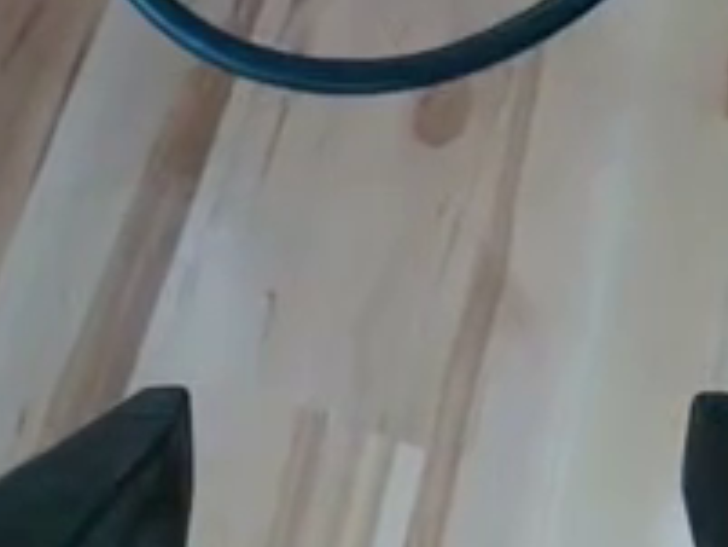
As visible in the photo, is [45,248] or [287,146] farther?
[287,146]

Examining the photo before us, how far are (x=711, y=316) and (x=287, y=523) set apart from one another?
157 millimetres

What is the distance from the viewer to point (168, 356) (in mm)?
333

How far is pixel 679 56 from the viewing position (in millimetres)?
412

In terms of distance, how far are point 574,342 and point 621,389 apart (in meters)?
0.021

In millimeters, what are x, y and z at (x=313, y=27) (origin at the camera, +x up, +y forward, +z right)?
(79, 374, -16)

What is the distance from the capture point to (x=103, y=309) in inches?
13.03

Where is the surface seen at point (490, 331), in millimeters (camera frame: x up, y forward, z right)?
(-18, 364, 39)

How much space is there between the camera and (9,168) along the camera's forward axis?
0.334 metres

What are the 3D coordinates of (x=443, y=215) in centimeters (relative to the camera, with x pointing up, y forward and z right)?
(1.8, 37.0, 2.5)

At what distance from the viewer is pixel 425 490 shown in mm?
344

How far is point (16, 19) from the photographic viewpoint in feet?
1.135

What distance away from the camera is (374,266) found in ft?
1.176

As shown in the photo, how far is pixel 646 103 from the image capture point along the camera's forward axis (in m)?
0.403

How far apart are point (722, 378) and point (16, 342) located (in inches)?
8.71

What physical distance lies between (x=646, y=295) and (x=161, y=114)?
16.5 centimetres

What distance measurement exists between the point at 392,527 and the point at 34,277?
0.124 meters

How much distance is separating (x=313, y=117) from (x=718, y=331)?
150 mm

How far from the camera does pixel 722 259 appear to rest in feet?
1.296
